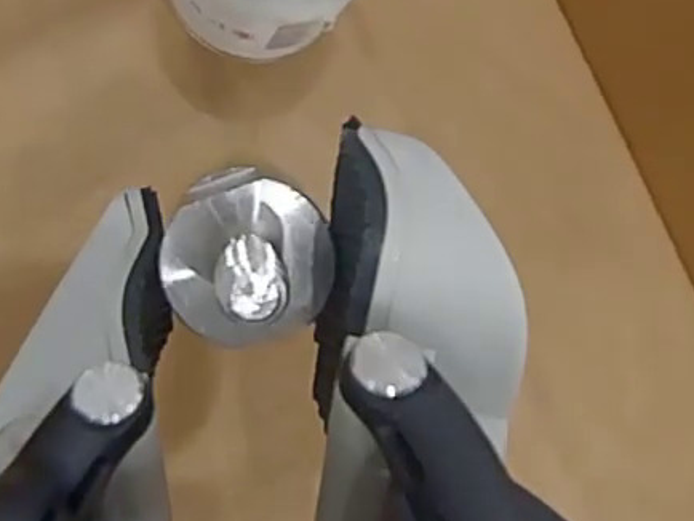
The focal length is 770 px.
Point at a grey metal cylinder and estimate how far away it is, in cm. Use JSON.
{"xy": [247, 261], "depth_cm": 11.1}
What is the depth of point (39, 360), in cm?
9.7
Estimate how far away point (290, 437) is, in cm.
17.0
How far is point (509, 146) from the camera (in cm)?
18.0
